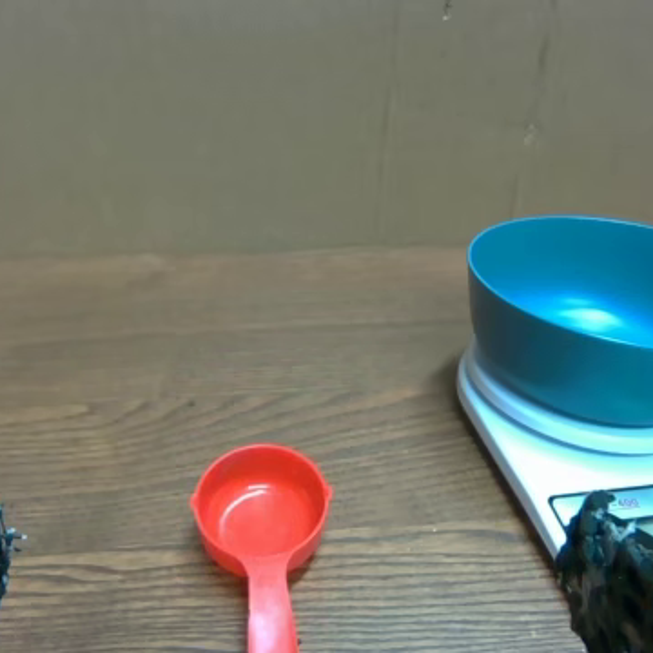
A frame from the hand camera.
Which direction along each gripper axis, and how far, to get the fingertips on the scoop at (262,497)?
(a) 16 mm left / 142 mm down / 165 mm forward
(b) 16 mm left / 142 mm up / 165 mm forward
a
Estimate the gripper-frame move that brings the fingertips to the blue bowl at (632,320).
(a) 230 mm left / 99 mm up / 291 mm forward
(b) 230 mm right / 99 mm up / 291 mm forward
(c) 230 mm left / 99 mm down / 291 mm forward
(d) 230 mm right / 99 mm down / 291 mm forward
d
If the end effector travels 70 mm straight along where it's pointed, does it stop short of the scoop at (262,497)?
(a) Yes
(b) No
a
